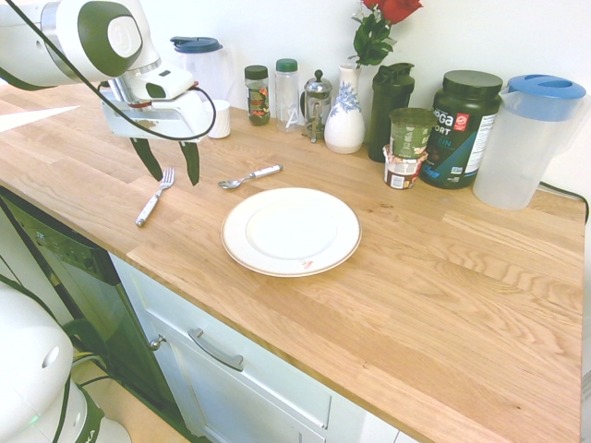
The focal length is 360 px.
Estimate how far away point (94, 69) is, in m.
0.456
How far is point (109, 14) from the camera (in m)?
0.437
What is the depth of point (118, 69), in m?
0.467
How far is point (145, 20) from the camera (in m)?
0.532
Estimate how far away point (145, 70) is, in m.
0.548
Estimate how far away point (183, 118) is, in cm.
58.2
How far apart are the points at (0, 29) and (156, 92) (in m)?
0.186
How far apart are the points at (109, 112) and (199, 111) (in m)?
0.176
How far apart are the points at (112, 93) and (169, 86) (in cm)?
14.8
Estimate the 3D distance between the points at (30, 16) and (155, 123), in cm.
21.1
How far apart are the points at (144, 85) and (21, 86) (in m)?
0.152
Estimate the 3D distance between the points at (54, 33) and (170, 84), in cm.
15.1
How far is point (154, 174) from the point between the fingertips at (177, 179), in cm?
4.6
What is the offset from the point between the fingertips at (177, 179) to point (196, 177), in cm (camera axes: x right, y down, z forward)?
4.3, 0.0, -2.6
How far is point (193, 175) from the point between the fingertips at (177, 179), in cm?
5.5
